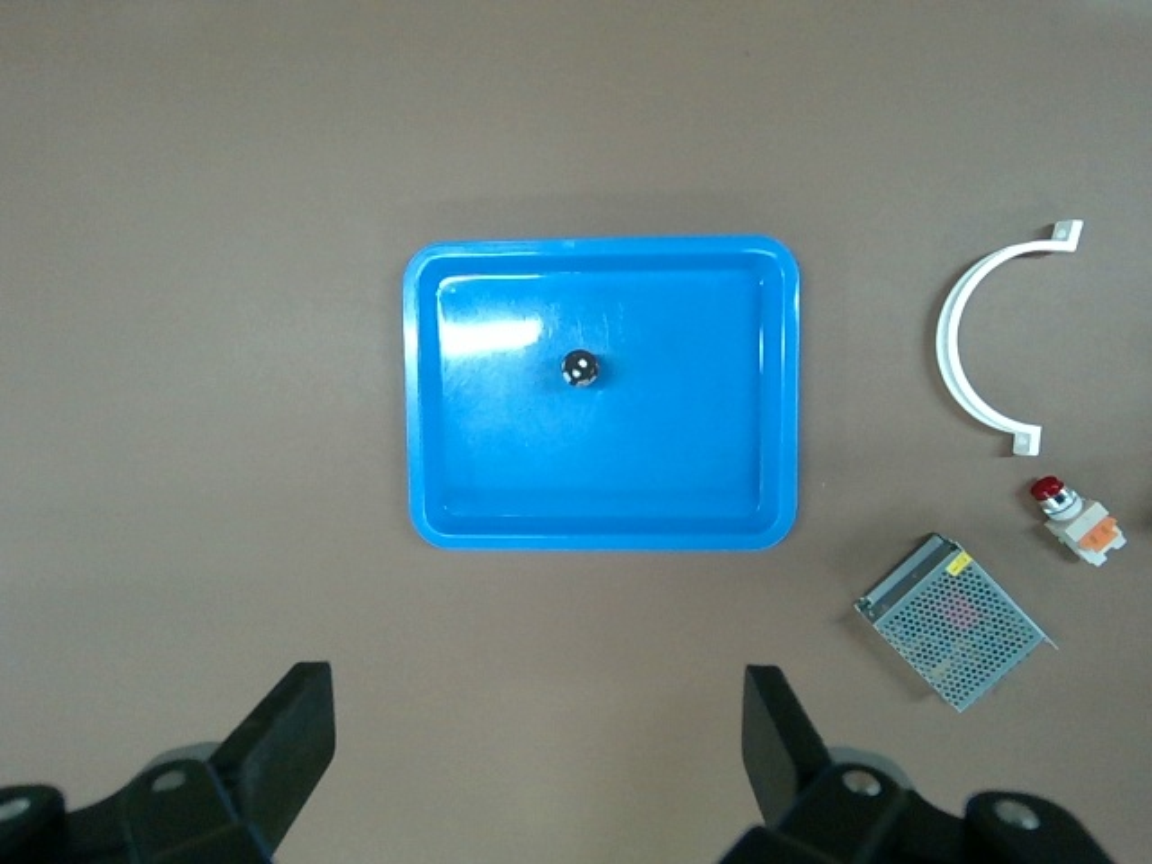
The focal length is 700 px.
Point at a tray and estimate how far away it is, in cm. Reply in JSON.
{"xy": [602, 522], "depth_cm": 62.3}
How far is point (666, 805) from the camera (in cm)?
64.9
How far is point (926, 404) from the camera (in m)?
0.606
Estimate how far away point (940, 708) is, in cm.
62.9
